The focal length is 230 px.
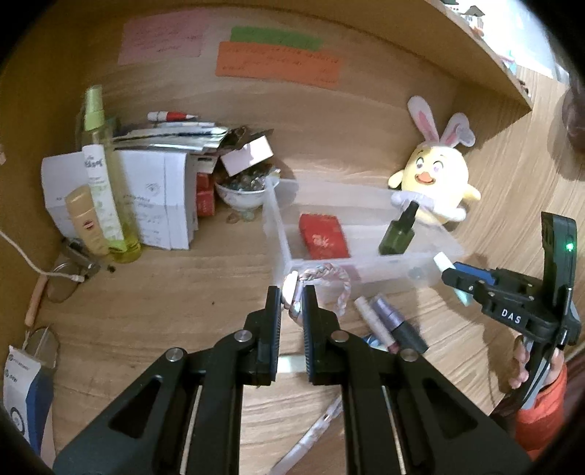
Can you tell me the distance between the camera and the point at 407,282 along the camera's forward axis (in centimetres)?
26.2

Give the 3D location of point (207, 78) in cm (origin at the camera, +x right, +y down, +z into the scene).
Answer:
(-13.6, -25.3, 27.4)

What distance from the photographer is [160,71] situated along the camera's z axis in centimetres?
23.9

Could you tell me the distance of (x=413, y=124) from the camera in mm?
407

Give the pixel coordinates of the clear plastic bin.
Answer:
[369,264]

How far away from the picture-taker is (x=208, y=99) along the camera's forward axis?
29.8 cm

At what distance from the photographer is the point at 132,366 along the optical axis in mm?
145

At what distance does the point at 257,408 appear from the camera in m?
0.148

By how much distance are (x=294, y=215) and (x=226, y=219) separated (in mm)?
108

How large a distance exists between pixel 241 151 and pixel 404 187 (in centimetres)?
34.5

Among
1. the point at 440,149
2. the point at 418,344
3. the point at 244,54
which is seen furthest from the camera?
the point at 440,149

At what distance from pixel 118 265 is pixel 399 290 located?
377mm

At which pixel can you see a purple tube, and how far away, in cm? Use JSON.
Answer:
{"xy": [392, 322], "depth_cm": 21.4}

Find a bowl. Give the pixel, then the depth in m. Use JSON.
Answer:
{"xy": [240, 195], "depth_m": 0.315}

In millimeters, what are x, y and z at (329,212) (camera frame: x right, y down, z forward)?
(61, -39, 358)

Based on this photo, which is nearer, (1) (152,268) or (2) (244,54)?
(1) (152,268)

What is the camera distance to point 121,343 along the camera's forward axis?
15.9cm

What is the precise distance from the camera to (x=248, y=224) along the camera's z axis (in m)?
0.341

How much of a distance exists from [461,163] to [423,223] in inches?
6.89

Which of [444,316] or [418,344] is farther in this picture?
[444,316]
